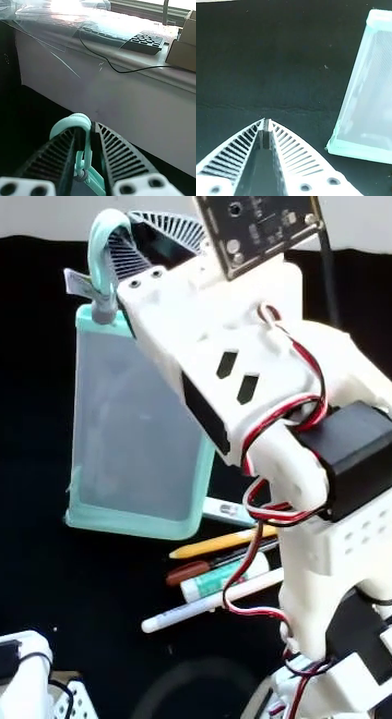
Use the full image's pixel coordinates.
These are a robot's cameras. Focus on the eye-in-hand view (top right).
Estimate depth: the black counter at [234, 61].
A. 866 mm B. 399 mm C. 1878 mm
B

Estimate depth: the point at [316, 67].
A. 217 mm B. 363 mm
B

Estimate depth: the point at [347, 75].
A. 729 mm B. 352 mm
B

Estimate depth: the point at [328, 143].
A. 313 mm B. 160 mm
A

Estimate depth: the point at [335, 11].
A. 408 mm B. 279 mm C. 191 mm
A

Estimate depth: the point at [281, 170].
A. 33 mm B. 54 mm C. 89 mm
C

